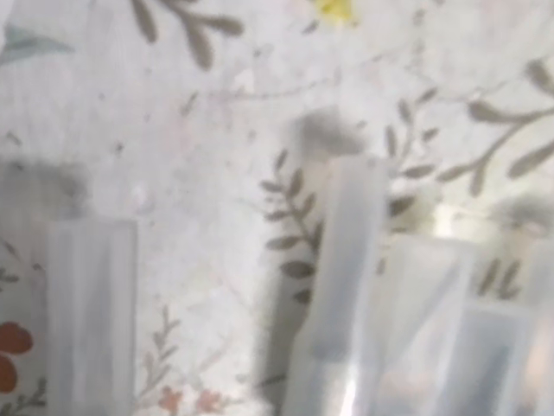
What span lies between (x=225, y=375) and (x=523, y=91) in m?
0.062

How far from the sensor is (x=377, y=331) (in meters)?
0.098

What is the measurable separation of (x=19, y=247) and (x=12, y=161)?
0.012 metres

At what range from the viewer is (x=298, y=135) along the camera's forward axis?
9.6 centimetres

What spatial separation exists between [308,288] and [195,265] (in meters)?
0.020

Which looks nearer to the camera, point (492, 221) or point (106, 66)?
point (106, 66)

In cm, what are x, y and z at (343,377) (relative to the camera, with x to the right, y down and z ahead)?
(0.9, 2.4, 9.2)

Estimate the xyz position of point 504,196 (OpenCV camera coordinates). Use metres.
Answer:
(0.034, -0.001, 0.113)

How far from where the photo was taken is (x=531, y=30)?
0.111m

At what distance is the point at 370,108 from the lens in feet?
0.330

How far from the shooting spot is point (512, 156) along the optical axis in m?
0.113

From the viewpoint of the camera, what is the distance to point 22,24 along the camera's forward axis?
0.253 ft

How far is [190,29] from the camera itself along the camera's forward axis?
3.44 inches

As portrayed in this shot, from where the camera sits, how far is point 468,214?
111mm

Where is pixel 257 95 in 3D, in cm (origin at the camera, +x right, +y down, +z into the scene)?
(-0.4, -1.5, 9.3)

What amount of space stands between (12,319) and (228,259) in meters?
0.035

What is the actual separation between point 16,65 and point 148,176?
2.4cm

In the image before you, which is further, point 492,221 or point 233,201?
point 492,221

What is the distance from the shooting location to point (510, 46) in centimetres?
11.0

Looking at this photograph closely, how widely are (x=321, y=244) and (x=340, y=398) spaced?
0.023m
